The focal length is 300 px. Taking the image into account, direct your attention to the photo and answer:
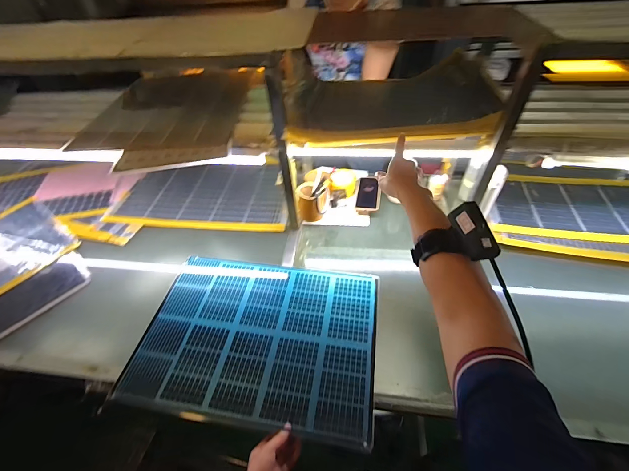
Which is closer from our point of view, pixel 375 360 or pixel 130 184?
pixel 375 360

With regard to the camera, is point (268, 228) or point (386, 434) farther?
point (268, 228)

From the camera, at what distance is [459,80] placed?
2.671ft

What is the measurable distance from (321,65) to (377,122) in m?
0.592

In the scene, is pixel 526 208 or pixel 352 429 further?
pixel 526 208

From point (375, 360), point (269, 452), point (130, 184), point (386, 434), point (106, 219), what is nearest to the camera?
point (269, 452)

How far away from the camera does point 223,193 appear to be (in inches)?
43.48

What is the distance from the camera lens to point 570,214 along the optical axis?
37.21 inches

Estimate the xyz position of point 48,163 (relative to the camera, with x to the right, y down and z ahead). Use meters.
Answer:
(-1.189, -0.321, 1.331)

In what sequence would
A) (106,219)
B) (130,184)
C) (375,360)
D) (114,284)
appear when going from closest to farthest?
1. (375,360)
2. (114,284)
3. (106,219)
4. (130,184)

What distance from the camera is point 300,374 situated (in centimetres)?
65.9

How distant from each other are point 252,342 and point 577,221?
1.030 metres

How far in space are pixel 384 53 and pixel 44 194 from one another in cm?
144.7

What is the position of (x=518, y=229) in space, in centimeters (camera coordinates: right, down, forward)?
(60.5, -1.8, 88.4)

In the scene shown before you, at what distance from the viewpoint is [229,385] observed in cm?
65.7

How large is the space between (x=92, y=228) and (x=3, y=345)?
1.326 ft

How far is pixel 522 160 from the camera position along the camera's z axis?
732mm

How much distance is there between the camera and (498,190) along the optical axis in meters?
0.838

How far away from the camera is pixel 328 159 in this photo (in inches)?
65.77

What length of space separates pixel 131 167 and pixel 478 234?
0.709 meters

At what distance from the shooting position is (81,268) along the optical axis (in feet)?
2.983

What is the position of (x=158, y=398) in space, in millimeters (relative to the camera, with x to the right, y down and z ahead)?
(-342, 357, 650)

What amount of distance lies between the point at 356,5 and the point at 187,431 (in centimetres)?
177.5
